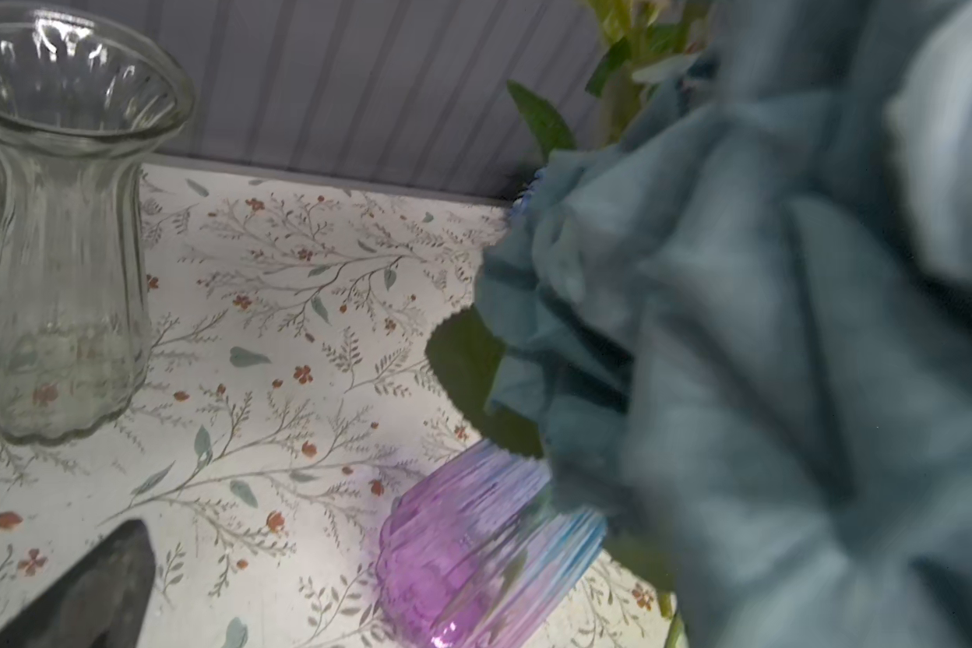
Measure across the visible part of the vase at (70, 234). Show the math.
True size ≈ 21.5 cm
Edges: (45, 6), (92, 427)
Size in the image = √((92 − 45)² + (427 − 6)²) = 424 px
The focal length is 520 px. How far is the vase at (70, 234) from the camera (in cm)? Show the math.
Distance from the camera = focal length × true size ÷ size in the image = 520 × 21.5 ÷ 424 = 26.4 cm
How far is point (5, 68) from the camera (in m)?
0.231
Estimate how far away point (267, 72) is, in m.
0.543
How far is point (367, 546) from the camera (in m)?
0.351
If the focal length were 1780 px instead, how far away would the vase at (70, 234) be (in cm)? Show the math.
Distance from the camera = focal length × true size ÷ size in the image = 1780 × 21.5 ÷ 424 = 90.3 cm
